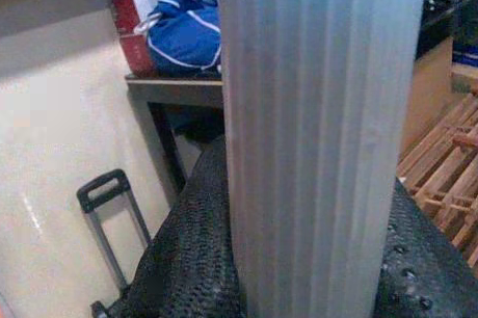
Operator: From this photo, how wide is the dark handle at (90, 204)?
(a) 2 inches (b) 3 inches (c) 7 inches (d) 5 inches
Robot: b
Operator: Roughly how long would you say the dark handle at (90, 204) is?
(a) 5 inches (b) 3 inches
Robot: a
Operator: Tell me the distance from the camera to the dark handle at (90, 204).
(a) 76 inches (b) 45 inches (c) 16 inches (d) 27 inches
Robot: b
